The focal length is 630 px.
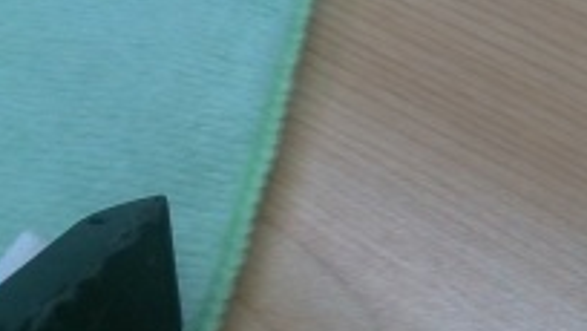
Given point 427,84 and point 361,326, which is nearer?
point 361,326

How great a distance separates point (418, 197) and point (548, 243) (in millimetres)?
25

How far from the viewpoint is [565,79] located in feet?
0.391

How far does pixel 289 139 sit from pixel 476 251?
43 mm

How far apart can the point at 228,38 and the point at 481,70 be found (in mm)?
55

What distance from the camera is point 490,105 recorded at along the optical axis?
0.120 meters

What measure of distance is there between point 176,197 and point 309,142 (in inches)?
1.06

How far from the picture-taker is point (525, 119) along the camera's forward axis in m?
0.117

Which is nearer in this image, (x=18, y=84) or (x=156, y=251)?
(x=156, y=251)

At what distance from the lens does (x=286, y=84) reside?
13.2 centimetres

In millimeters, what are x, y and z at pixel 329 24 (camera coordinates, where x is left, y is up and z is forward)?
(-8, 31, 137)

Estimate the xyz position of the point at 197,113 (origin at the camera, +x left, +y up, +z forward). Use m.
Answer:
(0.019, 0.010, 0.132)

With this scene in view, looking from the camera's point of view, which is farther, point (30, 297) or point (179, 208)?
point (179, 208)

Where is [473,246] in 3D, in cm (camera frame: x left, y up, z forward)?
(-3.2, -1.4, 10.6)

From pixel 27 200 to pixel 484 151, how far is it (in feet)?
0.289

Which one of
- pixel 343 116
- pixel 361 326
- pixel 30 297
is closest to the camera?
pixel 30 297

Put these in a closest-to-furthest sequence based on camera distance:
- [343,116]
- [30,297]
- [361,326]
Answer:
[30,297] → [361,326] → [343,116]

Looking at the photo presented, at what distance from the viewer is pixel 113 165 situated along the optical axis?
13.0cm

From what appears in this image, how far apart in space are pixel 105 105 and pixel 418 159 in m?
0.066

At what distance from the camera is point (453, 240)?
0.354 ft

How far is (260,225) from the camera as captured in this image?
117 millimetres

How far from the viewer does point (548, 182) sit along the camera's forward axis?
4.30 inches

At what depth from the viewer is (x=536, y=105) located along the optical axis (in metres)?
0.118
